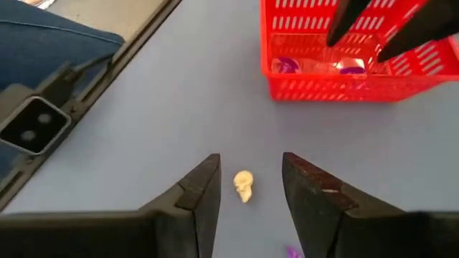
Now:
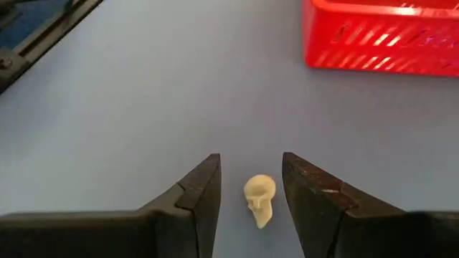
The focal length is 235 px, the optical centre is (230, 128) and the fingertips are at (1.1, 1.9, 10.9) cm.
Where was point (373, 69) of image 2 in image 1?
[315, 99]
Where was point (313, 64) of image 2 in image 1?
[275, 98]
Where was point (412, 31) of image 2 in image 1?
[328, 83]
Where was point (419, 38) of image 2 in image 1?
[339, 85]
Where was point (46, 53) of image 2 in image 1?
[98, 99]
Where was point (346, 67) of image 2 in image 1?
[297, 99]
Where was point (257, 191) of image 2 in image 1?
[242, 181]
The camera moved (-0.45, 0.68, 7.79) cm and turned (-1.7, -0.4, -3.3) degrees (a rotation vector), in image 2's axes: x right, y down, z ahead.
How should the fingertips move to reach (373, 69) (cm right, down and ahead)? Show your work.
In image 1: (315, 99)
Lens distortion: small
Corrected for the turn = (315, 99) rotated by (1.7, 0.4, 3.3) degrees = (319, 97)
Shift in x = 319 − 373 = -54 px
Pixels from centre = 319 − 230 = 89 px
Depth = (focal length × move right − pixels from centre × move ahead) / shift = (235 × (-0.45) − 89 × 7.79) / (-54) = (-105.75 − 693.31) / (-54) = -799.06 / (-54) = 14.8 cm
Right of the camera = (x − centre x) × depth / focal length = (373 − 230) × 14.8 / 235 = 9.0 cm
Down from the camera = (y − centre y) × depth / focal length = (69 − 128) × 14.8 / 235 = -3.7 cm
Offset = (right, down, depth) − fingertips = (9.0, -3.7, 14.8) − (1.1, 1.9, 10.9) = (7.9, -5.6, 3.9) cm
Between the fingers? no
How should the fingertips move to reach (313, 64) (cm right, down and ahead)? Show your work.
In image 1: (275, 98)
Lens distortion: small
Corrected for the turn = (275, 98) rotated by (1.7, 0.4, 3.3) degrees = (279, 94)
Shift in x = 279 − 313 = -34 px
Pixels from centre = 279 − 230 = 49 px
Depth = (focal length × move right − pixels from centre × move ahead) / shift = (235 × (-0.45) − 49 × 7.79) / (-34) = (-105.75 − 381.71) / (-34) = -487.46 / (-34) = 14.3 cm
Right of the camera = (x − centre x) × depth / focal length = (313 − 230) × 14.3 / 235 = 5.1 cm
Down from the camera = (y − centre y) × depth / focal length = (64 − 128) × 14.3 / 235 = -3.9 cm
Offset = (right, down, depth) − fingertips = (5.1, -3.9, 14.3) − (1.1, 1.9, 10.9) = (4.0, -5.8, 3.4) cm
Between the fingers? no
